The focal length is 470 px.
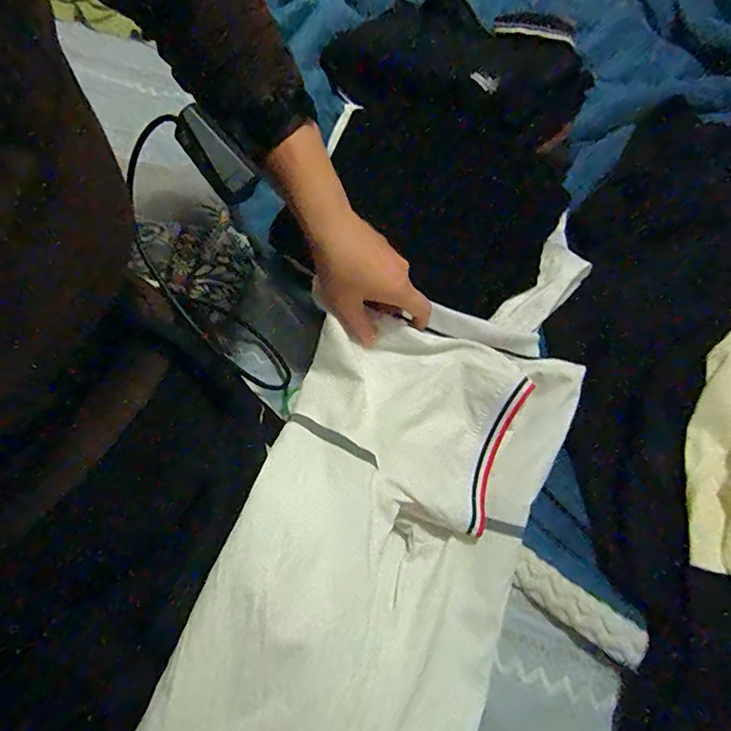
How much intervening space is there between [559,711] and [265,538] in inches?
11.55

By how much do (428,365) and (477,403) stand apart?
5.7 cm

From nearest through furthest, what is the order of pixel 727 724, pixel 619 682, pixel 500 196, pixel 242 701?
pixel 242 701
pixel 727 724
pixel 619 682
pixel 500 196

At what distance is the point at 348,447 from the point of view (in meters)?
0.392

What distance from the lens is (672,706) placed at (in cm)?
37.6

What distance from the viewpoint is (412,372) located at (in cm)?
44.7

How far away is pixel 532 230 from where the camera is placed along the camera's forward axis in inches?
19.56

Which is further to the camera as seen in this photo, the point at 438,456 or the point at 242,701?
the point at 438,456

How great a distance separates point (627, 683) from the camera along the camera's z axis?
0.397 metres

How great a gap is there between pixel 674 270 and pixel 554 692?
45.0 centimetres

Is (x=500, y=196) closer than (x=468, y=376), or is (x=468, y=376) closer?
(x=468, y=376)

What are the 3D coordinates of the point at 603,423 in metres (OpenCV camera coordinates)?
(0.231, 0.056, 0.460)

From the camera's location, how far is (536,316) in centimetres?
47.8

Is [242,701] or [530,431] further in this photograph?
[530,431]

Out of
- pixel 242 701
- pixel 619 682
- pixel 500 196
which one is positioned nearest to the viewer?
pixel 242 701

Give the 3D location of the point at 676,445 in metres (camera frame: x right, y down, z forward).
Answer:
(0.286, 0.073, 0.436)

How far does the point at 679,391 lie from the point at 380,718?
389 mm

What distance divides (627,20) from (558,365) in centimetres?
42.9

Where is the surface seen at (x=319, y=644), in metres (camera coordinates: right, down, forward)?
(-0.032, 0.194, 0.331)

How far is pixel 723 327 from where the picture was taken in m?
0.468

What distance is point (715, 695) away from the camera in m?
0.361

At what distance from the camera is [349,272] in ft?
1.337

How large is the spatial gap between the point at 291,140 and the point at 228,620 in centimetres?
34.7
